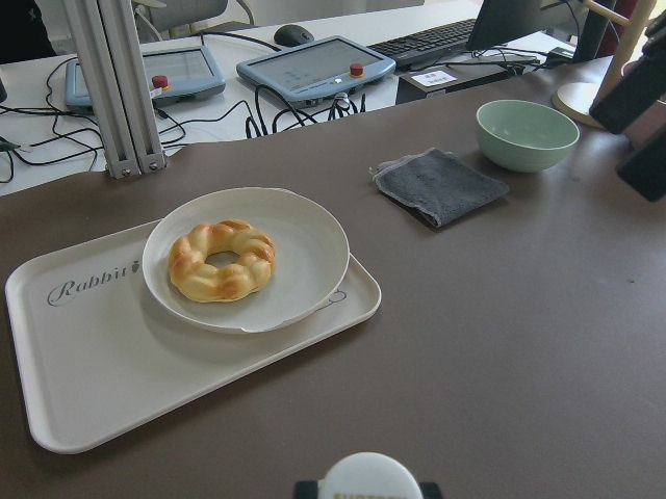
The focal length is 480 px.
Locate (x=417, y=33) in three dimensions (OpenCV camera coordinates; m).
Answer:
(0.223, -0.578, 1.278)

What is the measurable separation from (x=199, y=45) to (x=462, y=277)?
0.911m

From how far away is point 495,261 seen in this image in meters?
0.521

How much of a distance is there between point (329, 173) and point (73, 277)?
32.1 centimetres

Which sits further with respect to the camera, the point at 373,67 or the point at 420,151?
the point at 373,67

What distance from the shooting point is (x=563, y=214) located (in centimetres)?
58.8

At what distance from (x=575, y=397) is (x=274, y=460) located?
25.3 centimetres

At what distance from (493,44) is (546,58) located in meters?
0.359

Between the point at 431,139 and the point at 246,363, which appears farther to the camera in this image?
the point at 431,139

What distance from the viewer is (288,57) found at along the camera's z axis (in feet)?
3.559

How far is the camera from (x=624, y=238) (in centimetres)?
56.1

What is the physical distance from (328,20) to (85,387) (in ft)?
4.143

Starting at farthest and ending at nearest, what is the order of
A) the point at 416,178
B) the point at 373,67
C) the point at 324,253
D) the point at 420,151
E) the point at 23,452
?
the point at 373,67
the point at 420,151
the point at 416,178
the point at 324,253
the point at 23,452

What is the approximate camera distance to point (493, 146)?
2.042 ft

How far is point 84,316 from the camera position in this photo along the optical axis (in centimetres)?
43.8

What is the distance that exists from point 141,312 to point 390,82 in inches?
32.17

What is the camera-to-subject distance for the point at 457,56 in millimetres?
1209

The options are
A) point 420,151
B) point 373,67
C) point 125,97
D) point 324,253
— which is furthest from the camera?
point 373,67

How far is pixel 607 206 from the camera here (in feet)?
1.987

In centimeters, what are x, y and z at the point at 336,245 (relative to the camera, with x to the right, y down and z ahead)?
(0.3, -0.7, 49.9)

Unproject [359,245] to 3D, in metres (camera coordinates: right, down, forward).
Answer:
(0.028, -0.007, 0.529)

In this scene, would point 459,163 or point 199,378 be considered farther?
point 459,163

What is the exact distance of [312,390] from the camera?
0.396 metres
